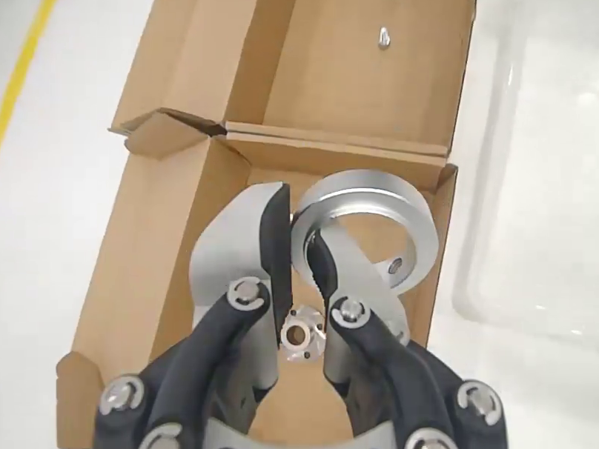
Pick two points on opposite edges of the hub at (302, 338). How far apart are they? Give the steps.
Real size: about 5.2 cm
Edges: (302, 306), (302, 361)
Apparent size = 361 - 306 = 55 px
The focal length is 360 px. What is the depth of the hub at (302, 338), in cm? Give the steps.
Depth = focal length * real size / apparent size = 360 * 5.2 / 55 = 34.0 cm
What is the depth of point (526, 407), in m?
0.29
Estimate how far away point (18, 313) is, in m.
1.31
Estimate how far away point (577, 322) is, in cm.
29.2
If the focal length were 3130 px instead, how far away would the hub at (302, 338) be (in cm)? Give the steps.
Depth = focal length * real size / apparent size = 3130 * 5.2 / 55 = 295.9 cm
